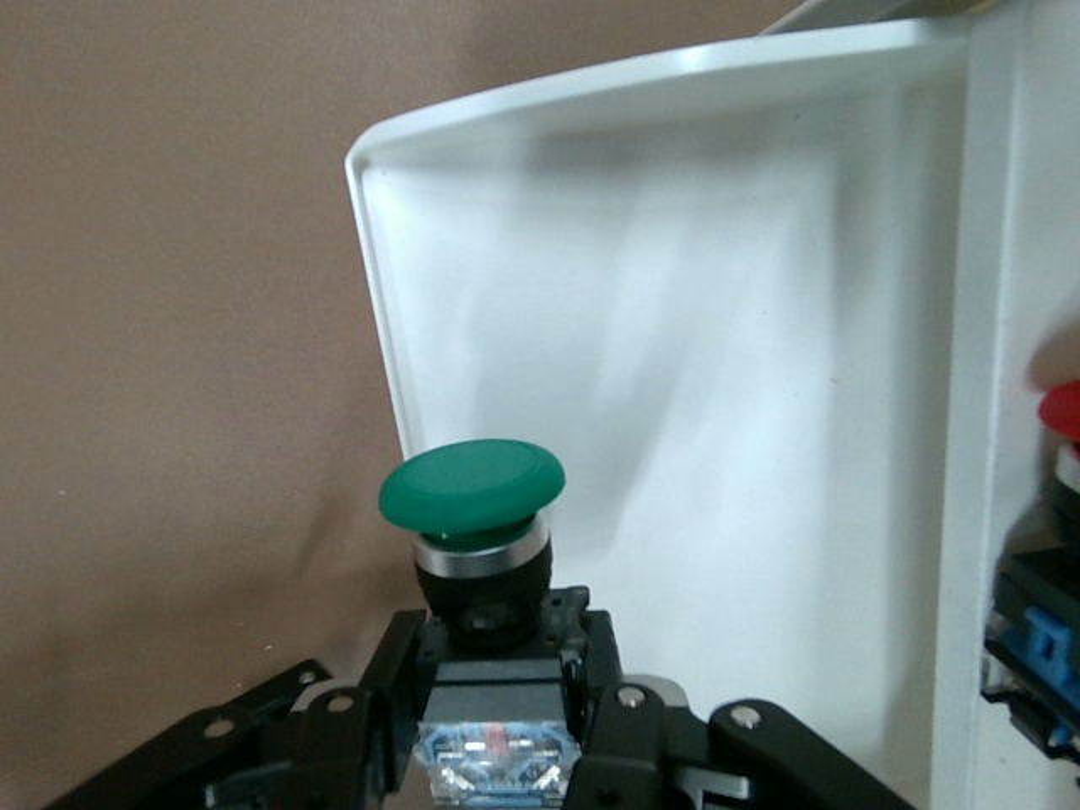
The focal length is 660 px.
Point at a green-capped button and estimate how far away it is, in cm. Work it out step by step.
Position in the image: (463, 490)
Endpoints: (382, 510), (563, 478)
Size in pixels = sqrt((563 - 382)^2 + (510 - 478)^2) = 184 px
True size ≈ 3.9 cm
Depth = focal length * true size / size in pixels = 660 * 3.9 / 184 = 14.0 cm
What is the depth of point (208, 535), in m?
0.276
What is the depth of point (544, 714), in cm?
12.5
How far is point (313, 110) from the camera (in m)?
0.237
